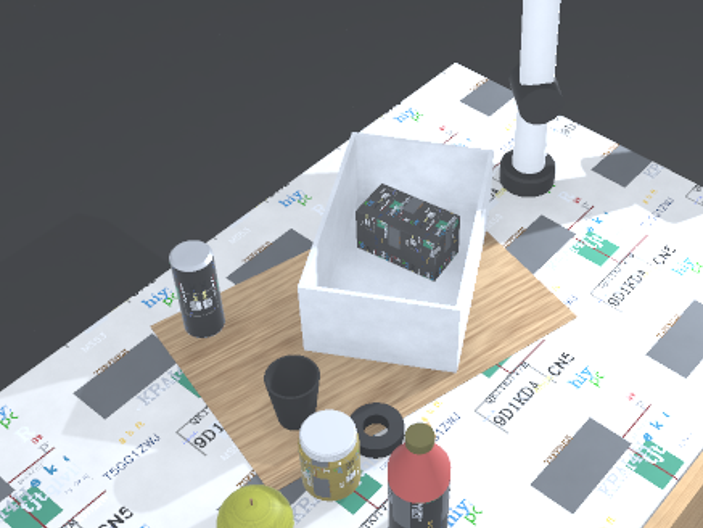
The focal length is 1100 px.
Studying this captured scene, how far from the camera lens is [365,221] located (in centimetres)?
150.6

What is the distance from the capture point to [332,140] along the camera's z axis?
8.770ft

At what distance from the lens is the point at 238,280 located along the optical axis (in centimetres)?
152.6

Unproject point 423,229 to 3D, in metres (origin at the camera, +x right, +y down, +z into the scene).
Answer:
(0.097, -0.046, 1.475)

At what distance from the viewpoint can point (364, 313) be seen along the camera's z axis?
1.355 metres

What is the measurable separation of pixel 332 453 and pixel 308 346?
0.793ft

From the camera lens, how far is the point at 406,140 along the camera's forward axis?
1.532 m

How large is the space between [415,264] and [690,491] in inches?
21.78

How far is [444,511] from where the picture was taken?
3.881 ft

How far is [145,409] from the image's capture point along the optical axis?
4.532 feet

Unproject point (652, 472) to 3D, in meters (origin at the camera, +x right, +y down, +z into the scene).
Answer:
(0.357, 0.248, 1.286)

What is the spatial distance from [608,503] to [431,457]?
268 millimetres

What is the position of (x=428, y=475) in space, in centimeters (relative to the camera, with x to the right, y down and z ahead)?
(7.9, 21.7, 112.6)

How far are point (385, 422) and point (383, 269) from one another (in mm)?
262

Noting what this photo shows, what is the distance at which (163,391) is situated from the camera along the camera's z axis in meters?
1.399

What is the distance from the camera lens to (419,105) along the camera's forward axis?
178.1cm
